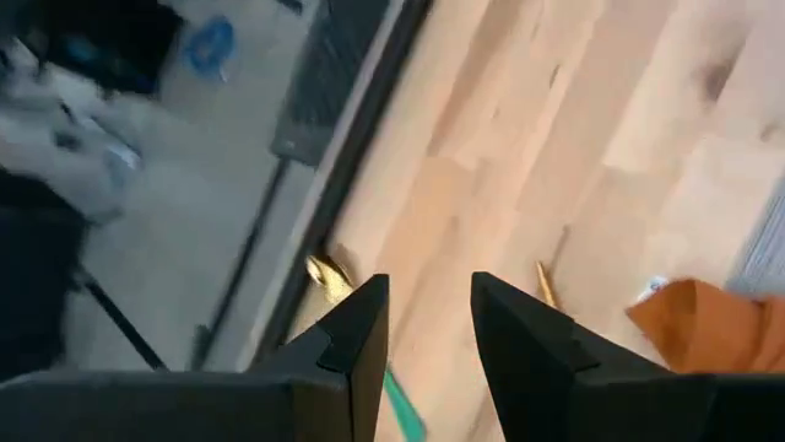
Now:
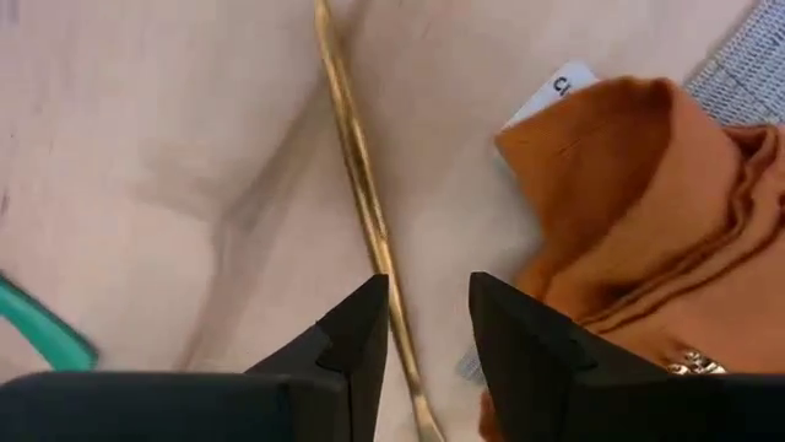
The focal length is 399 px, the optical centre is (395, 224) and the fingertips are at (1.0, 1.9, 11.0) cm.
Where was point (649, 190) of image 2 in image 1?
[695, 329]
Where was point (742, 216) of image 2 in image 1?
[762, 342]
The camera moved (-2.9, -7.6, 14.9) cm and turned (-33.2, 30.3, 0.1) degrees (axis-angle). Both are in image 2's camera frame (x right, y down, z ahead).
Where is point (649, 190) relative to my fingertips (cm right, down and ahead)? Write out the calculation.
In image 1: (695, 329)
Lens distortion: small
With the camera's turn undone = (695, 329) rotated by (33.2, -30.3, -0.1) degrees = (441, 88)
Parallax in x = 441 - 649 = -208 px
Pixels from centre = 441 - 395 = 46 px
Depth = (focal length × move right - pixels from centre × move ahead) / parallax = (399 × (-2.9) - 46 × 14.9) / (-208) = (-1157.1 - 685.4) / (-208) = -1842.5 / (-208) = 8.9 cm
Right of the camera = (x - centre x) × depth / focal length = (649 - 395) × 8.9 / 399 = 5.7 cm
Down from the camera = (y - centre y) × depth / focal length = (190 - 224) × 8.9 / 399 = -0.8 cm
From the fingertips = (right, down, depth) - fingertips = (5.7, -0.8, 8.9) - (1.0, 1.9, 11.0) = (4.7, -2.7, -2.1) cm
Between the fingers? no
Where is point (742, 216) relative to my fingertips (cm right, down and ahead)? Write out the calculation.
In image 1: (762, 342)
Lens distortion: small
With the camera's turn undone = (762, 342) rotated by (33.2, -30.3, -0.1) degrees = (480, 99)
Parallax in x = 480 - 742 = -262 px
Pixels from centre = 480 - 395 = 85 px
Depth = (focal length × move right - pixels from centre × move ahead) / parallax = (399 × (-2.9) - 85 × 14.9) / (-262) = (-1157.1 - 1266.5) / (-262) = -2423.6 / (-262) = 9.3 cm
Right of the camera = (x - centre x) × depth / focal length = (742 - 395) × 9.3 / 399 = 8.1 cm
Down from the camera = (y - centre y) × depth / focal length = (216 - 224) × 9.3 / 399 = -0.2 cm
From the fingertips = (right, down, depth) - fingertips = (8.1, -0.2, 9.3) - (1.0, 1.9, 11.0) = (7.1, -2.1, -1.7) cm
Between the fingers? no
